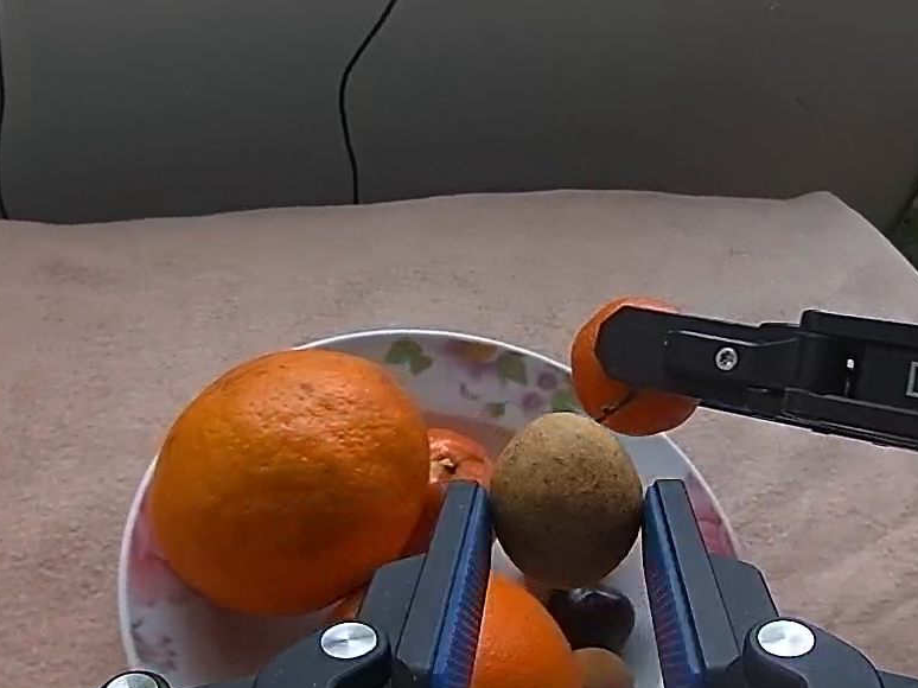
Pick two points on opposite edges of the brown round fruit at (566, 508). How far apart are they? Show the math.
True size: about 3.1 cm
Endpoints: (566, 413), (566, 586)
Size in pixels = 586 - 413 = 173 px
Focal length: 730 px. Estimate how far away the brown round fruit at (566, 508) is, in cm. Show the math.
Distance from the camera = focal length * true size / size in pixels = 730 * 3.1 / 173 = 13.1 cm
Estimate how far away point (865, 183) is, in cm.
75.5
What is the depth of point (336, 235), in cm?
31.6
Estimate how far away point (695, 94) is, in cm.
55.9
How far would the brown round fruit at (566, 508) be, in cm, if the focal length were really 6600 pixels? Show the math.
Distance from the camera = focal length * true size / size in pixels = 6600 * 3.1 / 173 = 118.3 cm
